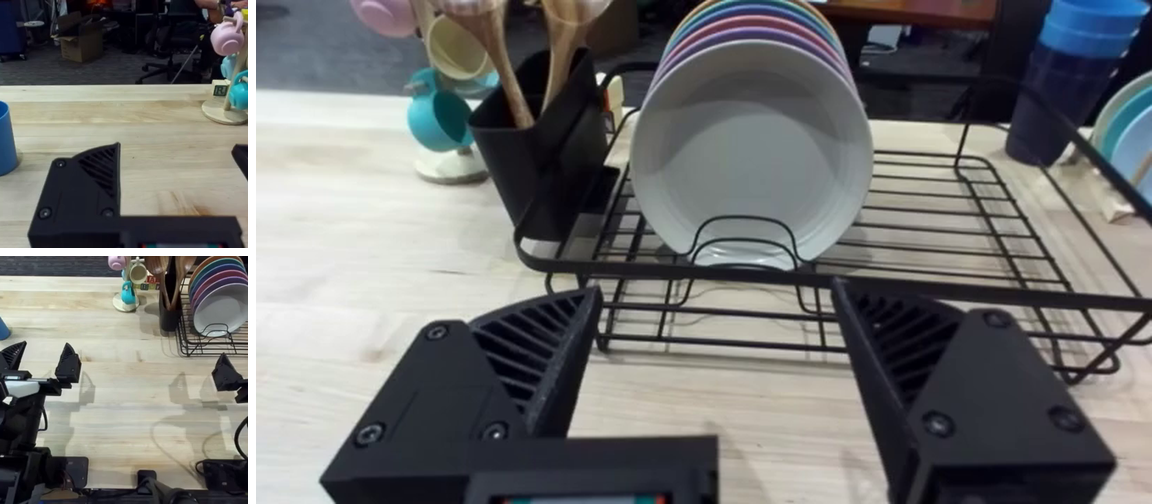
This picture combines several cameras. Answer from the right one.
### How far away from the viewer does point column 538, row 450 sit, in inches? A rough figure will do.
~4in

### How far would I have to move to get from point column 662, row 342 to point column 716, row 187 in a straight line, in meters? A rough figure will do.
~0.12m

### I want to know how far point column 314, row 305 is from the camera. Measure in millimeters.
~386mm

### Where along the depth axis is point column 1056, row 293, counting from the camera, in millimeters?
~270mm

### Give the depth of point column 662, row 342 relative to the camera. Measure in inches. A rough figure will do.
~14in

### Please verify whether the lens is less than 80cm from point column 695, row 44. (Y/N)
Y

